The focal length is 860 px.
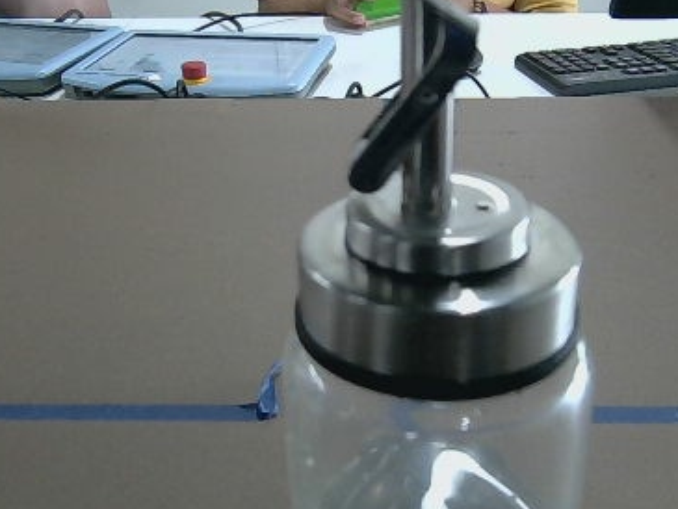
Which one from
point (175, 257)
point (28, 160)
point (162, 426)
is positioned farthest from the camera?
point (28, 160)

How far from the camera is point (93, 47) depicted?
111.2 centimetres

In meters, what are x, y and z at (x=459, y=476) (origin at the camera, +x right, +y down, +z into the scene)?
(0.021, 0.038, 0.148)

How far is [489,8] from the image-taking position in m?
1.49

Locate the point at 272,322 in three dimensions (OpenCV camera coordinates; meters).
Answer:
(-0.033, 0.034, 0.427)

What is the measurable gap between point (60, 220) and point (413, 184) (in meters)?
0.42

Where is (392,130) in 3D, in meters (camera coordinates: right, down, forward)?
(0.009, -0.020, 0.140)

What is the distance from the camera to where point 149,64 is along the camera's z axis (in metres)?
1.05

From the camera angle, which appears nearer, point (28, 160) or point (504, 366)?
point (504, 366)

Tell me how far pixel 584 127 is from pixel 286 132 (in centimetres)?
22.6

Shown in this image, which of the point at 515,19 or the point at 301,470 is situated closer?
the point at 301,470

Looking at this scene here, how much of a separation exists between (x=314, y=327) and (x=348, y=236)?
0.02 meters

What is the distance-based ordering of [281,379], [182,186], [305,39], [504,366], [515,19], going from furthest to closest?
[515,19], [305,39], [182,186], [281,379], [504,366]

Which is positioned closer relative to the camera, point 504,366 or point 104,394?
point 504,366

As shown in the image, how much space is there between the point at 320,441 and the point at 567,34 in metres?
1.20

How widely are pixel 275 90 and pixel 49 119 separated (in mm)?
336

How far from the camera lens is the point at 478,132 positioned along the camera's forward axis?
0.65m

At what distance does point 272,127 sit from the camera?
659mm

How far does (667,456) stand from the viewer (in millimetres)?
343

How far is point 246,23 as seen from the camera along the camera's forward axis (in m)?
1.29

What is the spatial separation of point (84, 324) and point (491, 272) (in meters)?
0.33

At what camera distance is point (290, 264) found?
47.7 centimetres

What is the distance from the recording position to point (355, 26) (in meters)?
1.27
